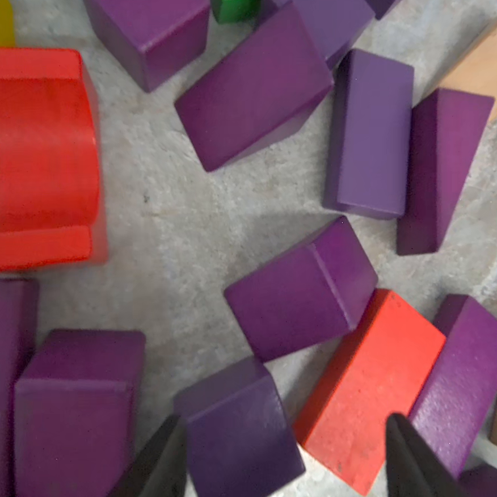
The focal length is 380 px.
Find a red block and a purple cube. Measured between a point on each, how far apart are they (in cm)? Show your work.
Red block: at (33, 85), depth ~ 10.8 cm
Purple cube: at (146, 3), depth ~ 11.6 cm
Difference across the image ~ 3.9 cm
Depth difference = 11.6 - 10.8 = 0.8 cm
Straight-line distance = sqrt(difference across the image**2 + depth difference**2) = sqrt(3.9**2 + 0.8**2) = 4.0 cm
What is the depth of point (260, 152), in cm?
15.0
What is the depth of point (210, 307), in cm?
13.7
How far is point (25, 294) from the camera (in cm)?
11.2
